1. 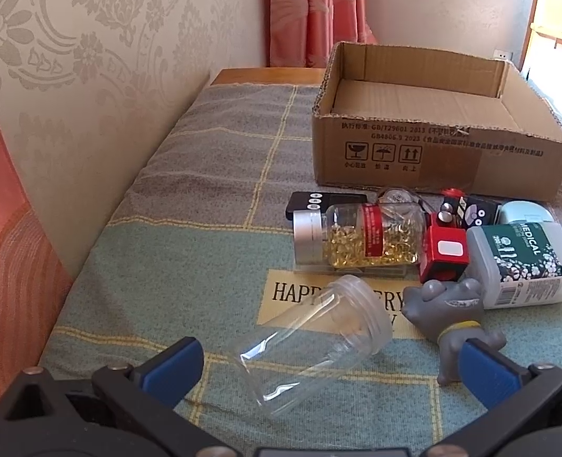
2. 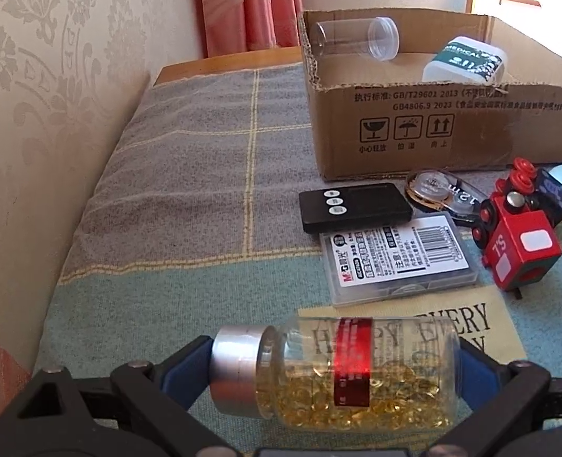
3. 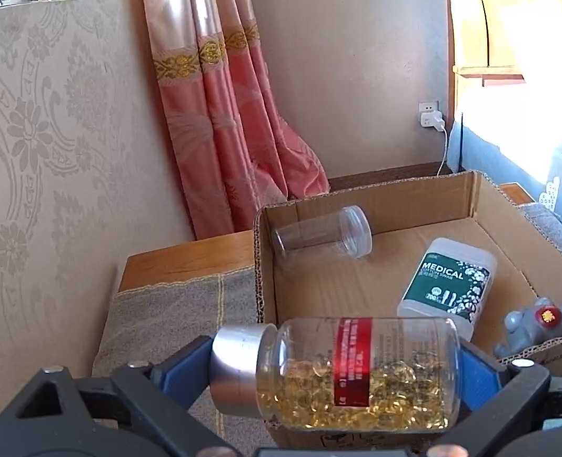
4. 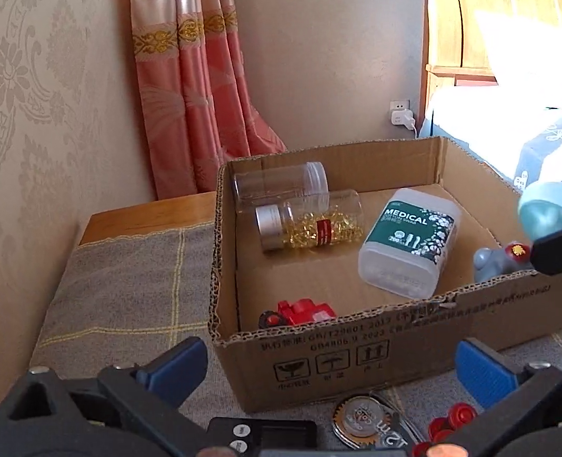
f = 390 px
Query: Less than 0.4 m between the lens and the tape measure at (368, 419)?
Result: Yes
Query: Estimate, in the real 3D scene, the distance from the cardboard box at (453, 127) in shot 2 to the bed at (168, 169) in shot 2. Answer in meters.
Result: 0.220 m
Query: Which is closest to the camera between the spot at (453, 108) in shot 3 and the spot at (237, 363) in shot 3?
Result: The spot at (237, 363) in shot 3
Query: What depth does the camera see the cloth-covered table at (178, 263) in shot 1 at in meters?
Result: 0.321 m
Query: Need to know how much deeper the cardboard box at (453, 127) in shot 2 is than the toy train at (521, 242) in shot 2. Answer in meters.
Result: 0.082 m
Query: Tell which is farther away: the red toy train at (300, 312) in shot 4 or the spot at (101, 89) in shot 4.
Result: The spot at (101, 89) in shot 4
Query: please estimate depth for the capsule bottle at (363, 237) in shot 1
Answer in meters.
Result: 0.260 m
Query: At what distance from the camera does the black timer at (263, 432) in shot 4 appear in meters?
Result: 0.217 m
